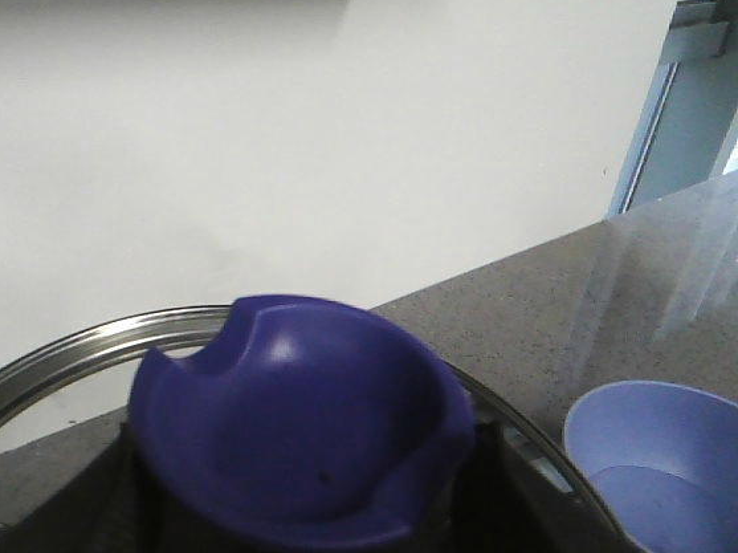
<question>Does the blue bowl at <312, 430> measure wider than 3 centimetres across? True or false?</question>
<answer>true</answer>
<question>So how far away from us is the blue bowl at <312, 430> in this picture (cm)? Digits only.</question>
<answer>12.1</answer>
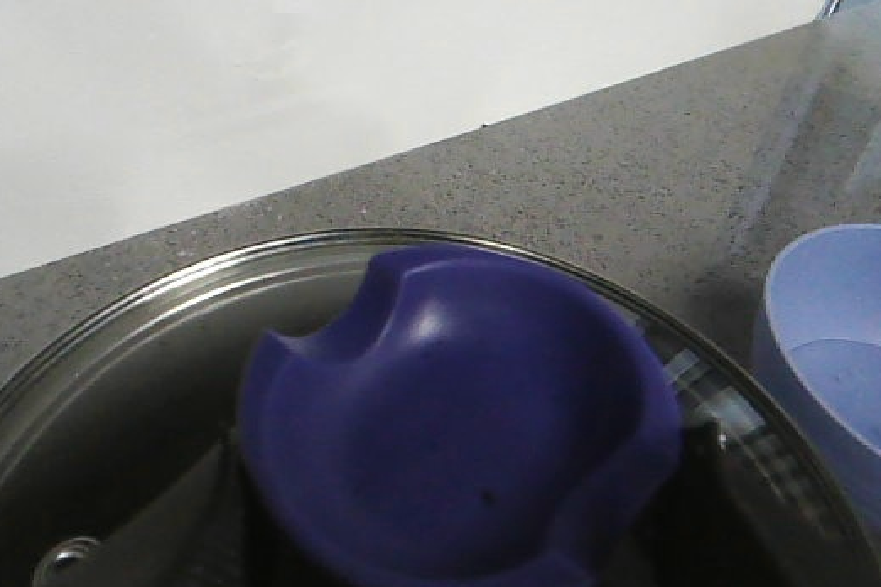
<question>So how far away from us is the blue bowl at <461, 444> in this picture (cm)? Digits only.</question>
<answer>12.1</answer>
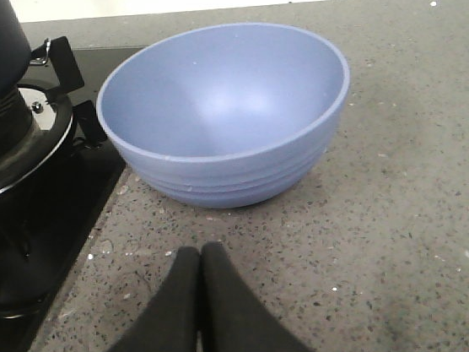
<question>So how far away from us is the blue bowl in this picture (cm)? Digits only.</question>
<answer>31.5</answer>
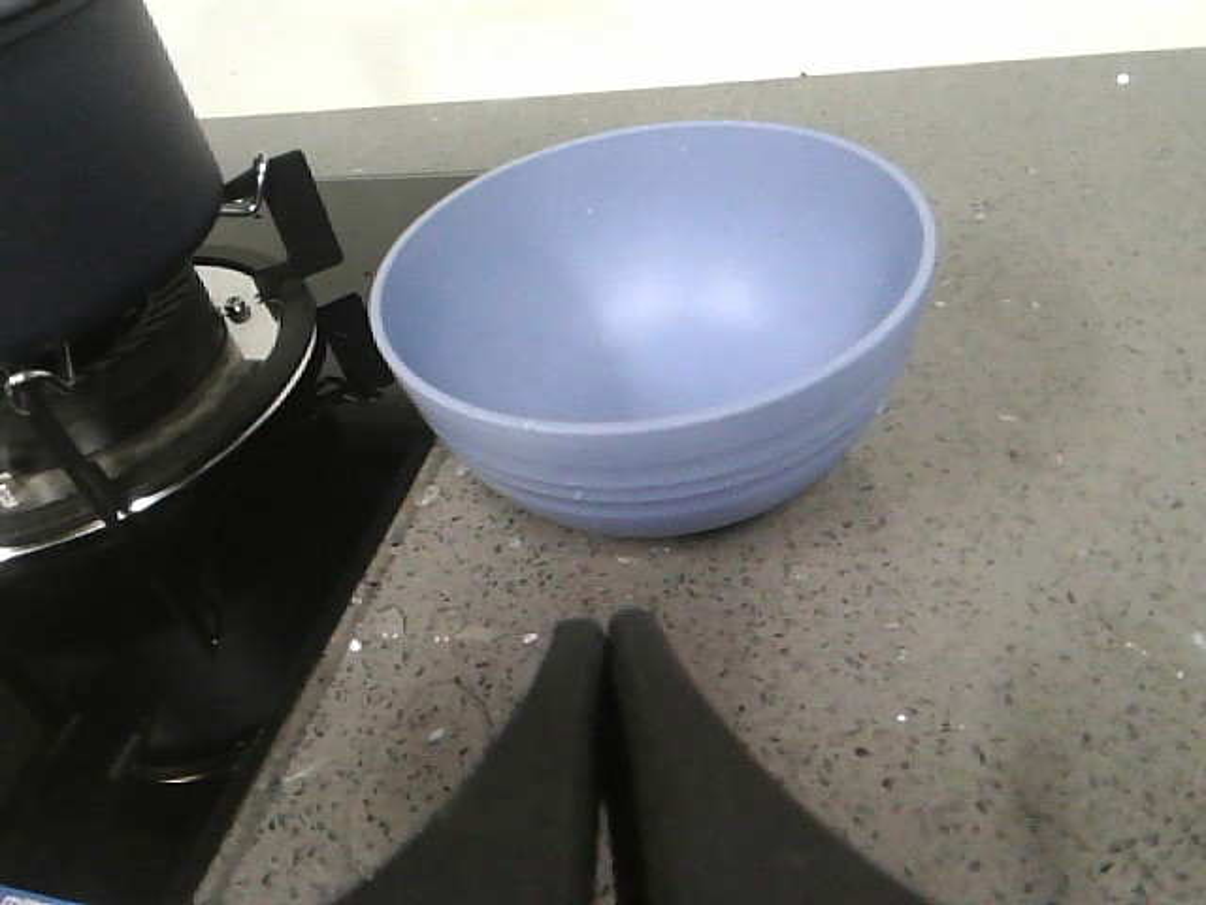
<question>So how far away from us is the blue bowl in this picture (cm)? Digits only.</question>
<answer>31.5</answer>
